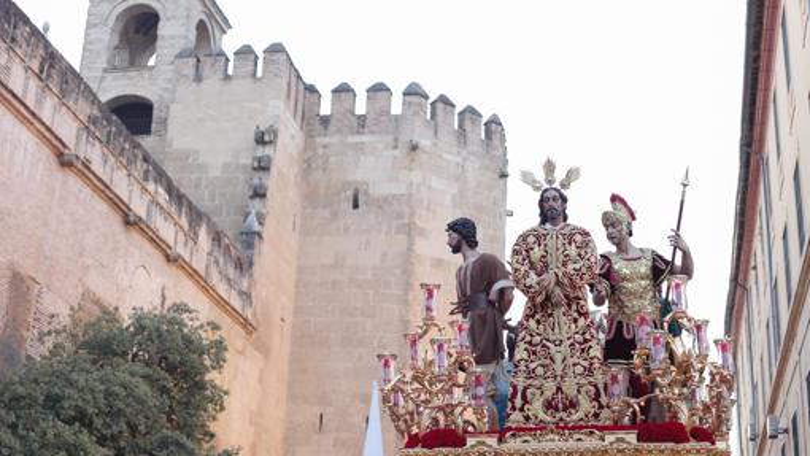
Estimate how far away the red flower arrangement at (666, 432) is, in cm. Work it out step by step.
Edge pixels: (637, 432), (687, 432)
Real span ≈ 30.9 cm
Apparent span = 687 - 637 = 50 px
Focal length ≈ 1220 px
Distance = focal length * real span / apparent span = 1220 * 30.9 / 50 = 754.0 cm
